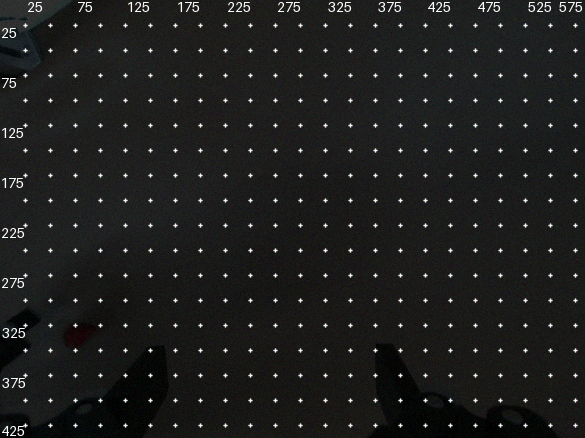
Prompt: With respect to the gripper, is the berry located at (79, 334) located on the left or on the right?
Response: left

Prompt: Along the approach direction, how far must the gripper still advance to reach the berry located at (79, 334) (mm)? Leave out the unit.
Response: 303

